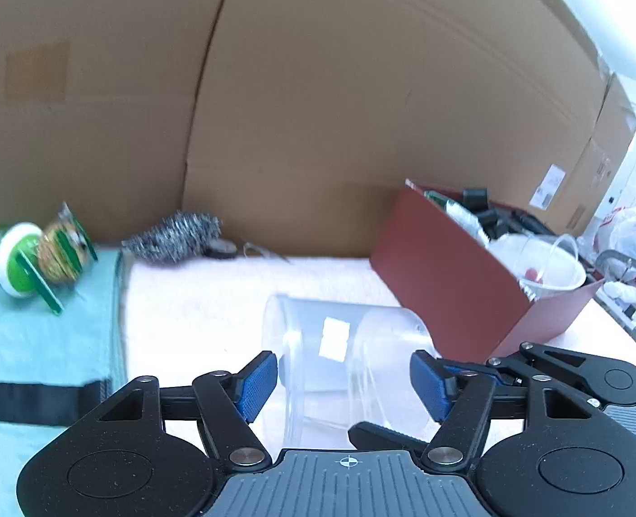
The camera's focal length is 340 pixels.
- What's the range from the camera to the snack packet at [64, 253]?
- 8.9 inches.
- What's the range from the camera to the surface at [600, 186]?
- 25.4 inches.
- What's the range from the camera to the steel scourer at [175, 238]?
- 11.8 inches.
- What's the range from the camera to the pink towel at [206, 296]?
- 11.0 inches.
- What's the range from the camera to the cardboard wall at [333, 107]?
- 12.6 inches.
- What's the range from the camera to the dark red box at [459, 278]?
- 11.8 inches.
